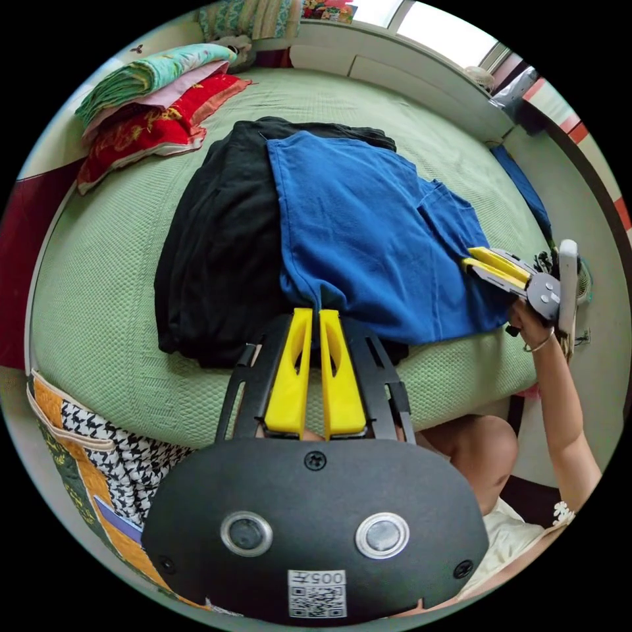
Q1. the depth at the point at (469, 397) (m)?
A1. 0.278

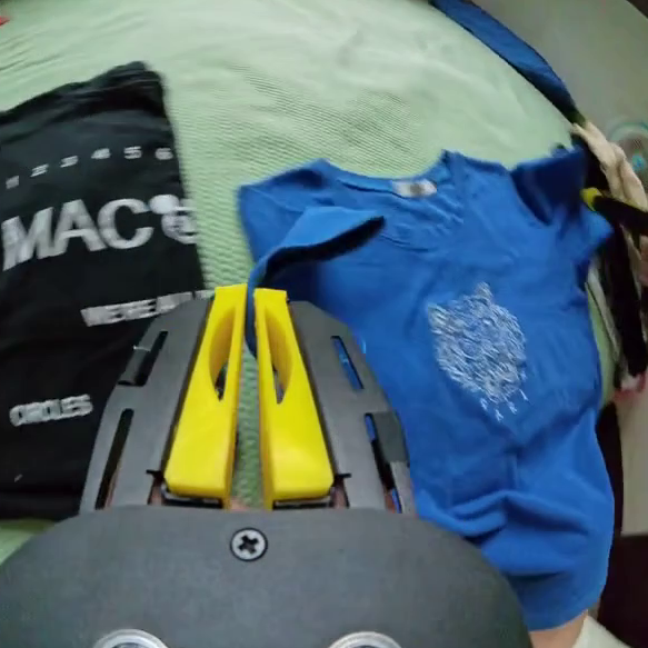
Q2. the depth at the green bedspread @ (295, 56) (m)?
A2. 0.421

